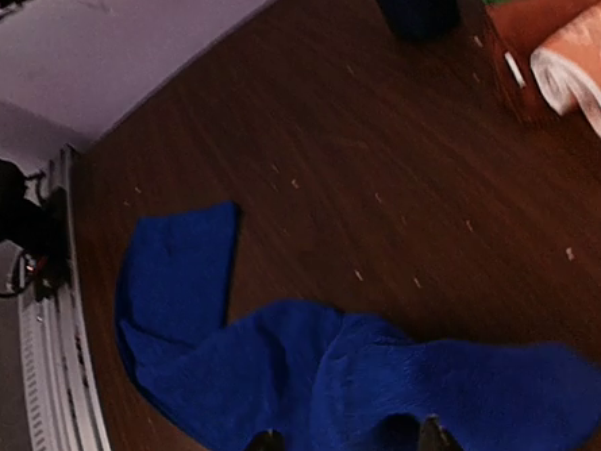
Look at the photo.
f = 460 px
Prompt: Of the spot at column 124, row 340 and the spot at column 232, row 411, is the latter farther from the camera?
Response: No

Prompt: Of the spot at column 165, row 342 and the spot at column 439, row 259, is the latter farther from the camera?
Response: No

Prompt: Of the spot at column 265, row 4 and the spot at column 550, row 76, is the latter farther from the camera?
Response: No

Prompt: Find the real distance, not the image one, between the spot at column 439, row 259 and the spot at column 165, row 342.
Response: It's about 250 millimetres.

